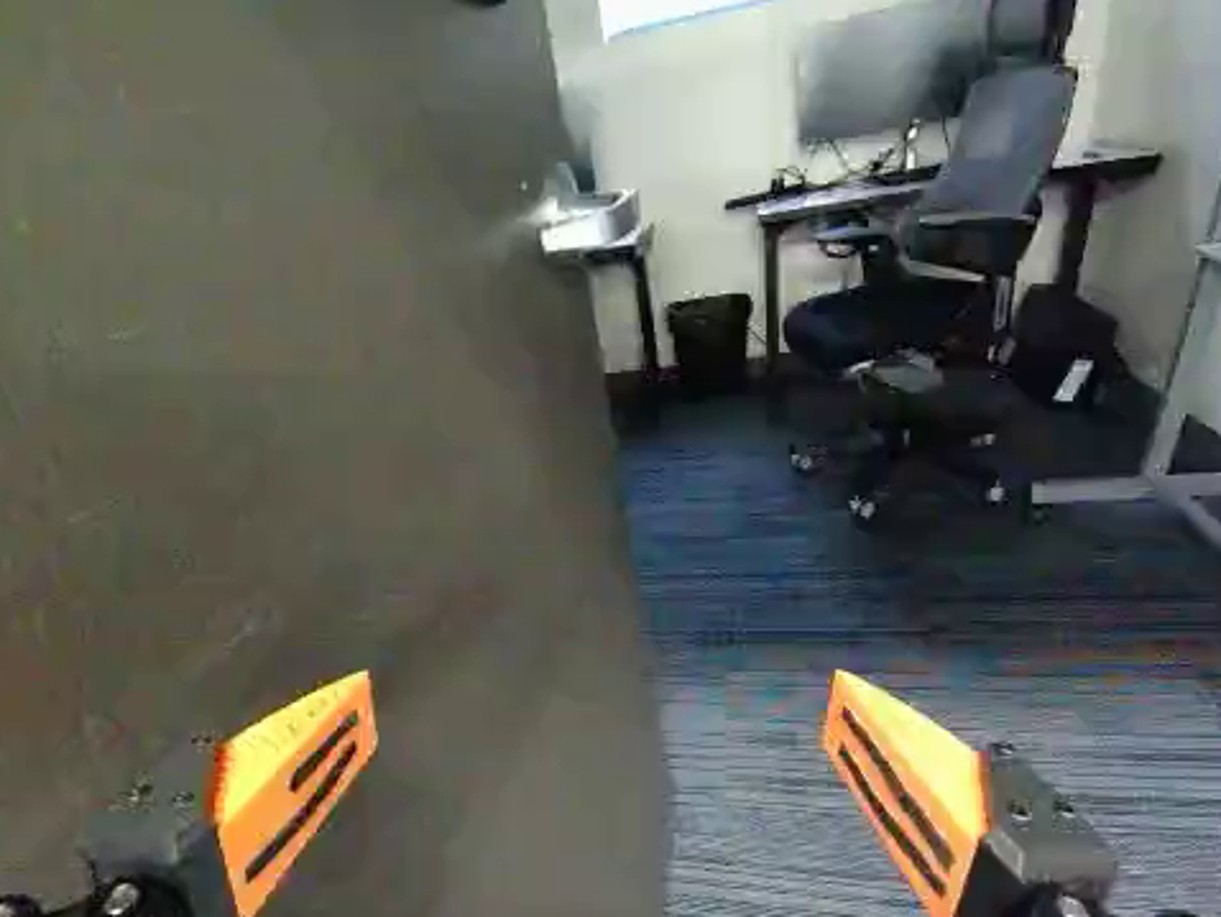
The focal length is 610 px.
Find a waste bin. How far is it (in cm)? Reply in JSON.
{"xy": [711, 348], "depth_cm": 271.3}
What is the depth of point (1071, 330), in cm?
211.0
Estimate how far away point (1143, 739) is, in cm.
108.0
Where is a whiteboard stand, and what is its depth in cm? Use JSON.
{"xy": [1214, 489], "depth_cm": 149.9}
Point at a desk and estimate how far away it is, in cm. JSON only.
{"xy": [818, 200], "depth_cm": 223.8}
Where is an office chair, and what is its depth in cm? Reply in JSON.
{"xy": [946, 246], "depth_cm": 157.5}
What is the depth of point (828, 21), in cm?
213.6
